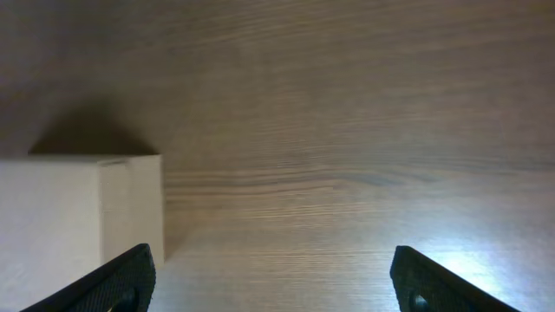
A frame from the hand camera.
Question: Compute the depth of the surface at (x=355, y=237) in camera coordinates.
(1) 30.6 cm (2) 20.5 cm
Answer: 1

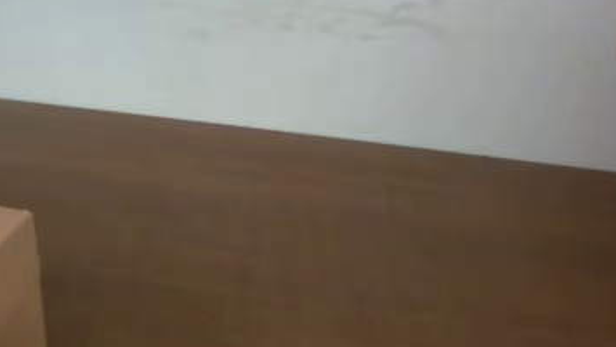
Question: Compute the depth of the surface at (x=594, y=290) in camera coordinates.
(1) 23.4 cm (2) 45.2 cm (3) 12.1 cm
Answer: 2

